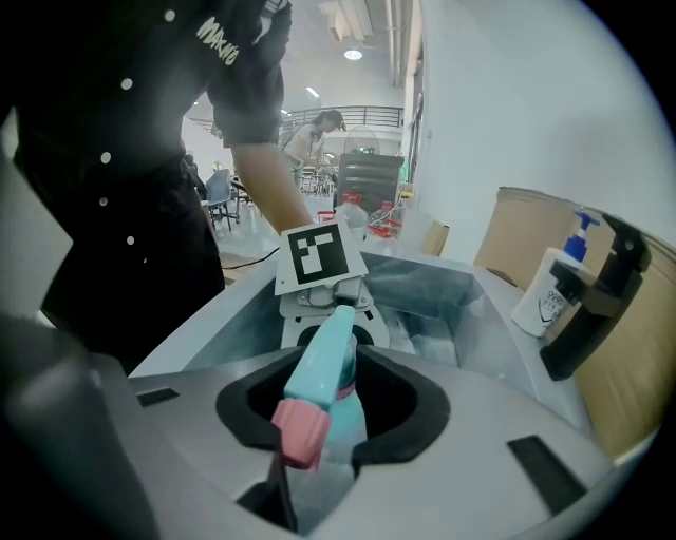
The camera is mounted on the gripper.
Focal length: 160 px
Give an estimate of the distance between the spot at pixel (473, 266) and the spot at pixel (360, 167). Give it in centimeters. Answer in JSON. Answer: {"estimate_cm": 116.1}
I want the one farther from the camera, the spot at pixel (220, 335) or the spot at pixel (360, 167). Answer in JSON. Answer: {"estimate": "spot at pixel (360, 167)"}
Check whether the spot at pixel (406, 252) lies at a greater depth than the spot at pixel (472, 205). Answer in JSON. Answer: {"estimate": false}
